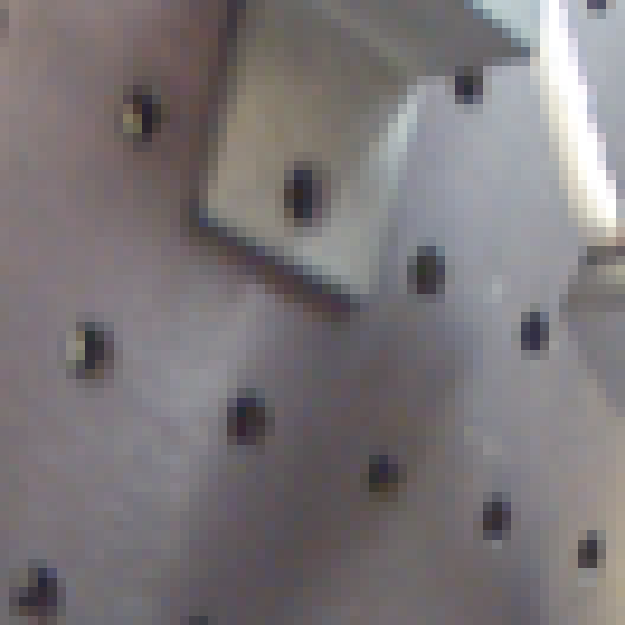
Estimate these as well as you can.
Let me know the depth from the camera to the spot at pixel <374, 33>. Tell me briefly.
Close to 140mm.
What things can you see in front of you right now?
I can see a grey metal surface, an angled grey metal piece resting on it, and part of another grey piece at the right edge.
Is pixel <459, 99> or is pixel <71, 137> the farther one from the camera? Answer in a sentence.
Pixel <459, 99> is farther.
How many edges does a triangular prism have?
Nine edges
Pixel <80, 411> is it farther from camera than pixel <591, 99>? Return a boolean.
false
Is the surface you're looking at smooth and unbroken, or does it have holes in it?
It has many small round holes in it.
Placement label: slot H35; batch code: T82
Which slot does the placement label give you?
The label gives slot H35.
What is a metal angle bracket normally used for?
Joining or supporting parts at an angle
